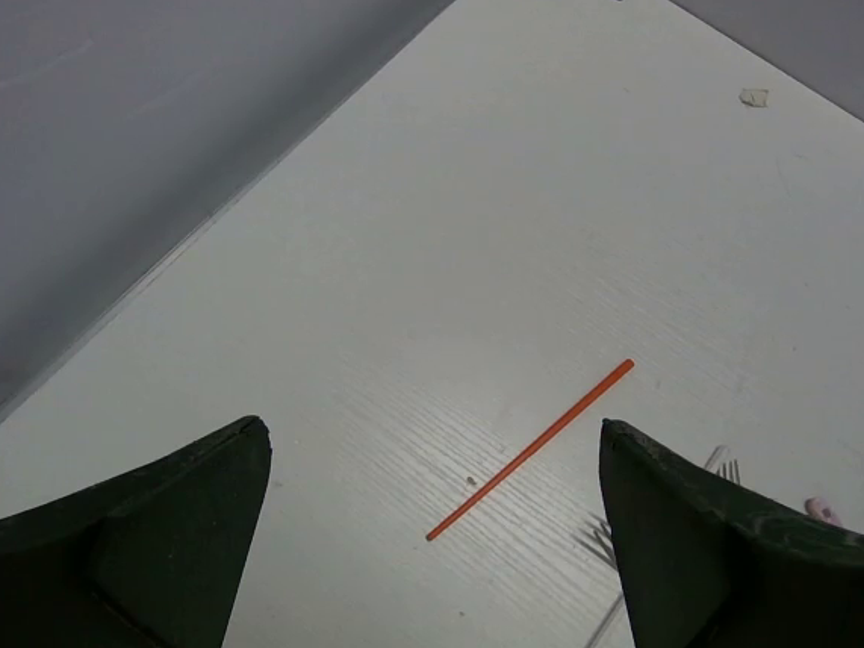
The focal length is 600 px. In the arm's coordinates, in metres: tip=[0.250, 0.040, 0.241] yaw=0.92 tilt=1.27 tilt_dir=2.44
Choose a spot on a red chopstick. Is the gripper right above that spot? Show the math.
Red chopstick: pixel (627, 365)
Going straight down, the gripper lands at: (377, 532)
Gap right in the picture ≈ 0.169 m
Gap up in the picture ≈ 0.118 m
Picture right, in the arm's axes = (cos(yaw), sin(yaw)) = (cos(0.92), sin(0.92)) = (0.606, 0.796)
Picture up, in the arm's axes = (-sin(yaw), cos(yaw)) = (-0.796, 0.606)
Move = gap right * picture right + gap up * picture up = 0.169 * (0.606, 0.796) + 0.118 * (-0.796, 0.606) = (0.008, 0.206) m
Goal = tip + move = (0.250, 0.040) + (0.008, 0.206) = (0.258, 0.246) m
Distance to move = sqrt(0.008^2 + 0.206^2) = 0.206 m
Lined up (within 0.02 m)? 0.206 >= 0.02, so no
